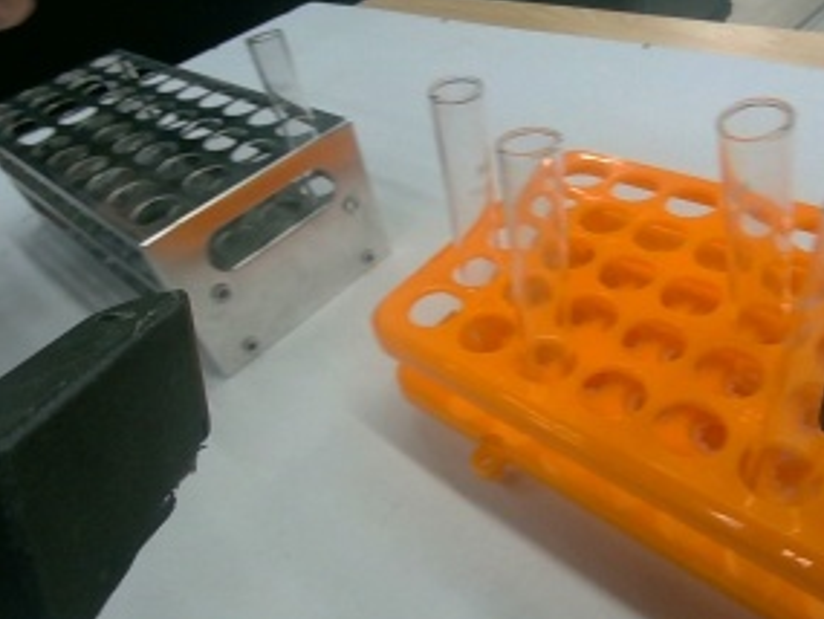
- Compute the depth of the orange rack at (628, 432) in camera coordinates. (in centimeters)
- Approximately 16.0 centimeters
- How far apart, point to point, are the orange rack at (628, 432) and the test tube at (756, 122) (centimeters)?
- Approximately 7.9 centimeters
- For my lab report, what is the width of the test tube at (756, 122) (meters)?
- Approximately 0.014 meters
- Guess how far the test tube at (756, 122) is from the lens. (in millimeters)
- Approximately 136 millimeters
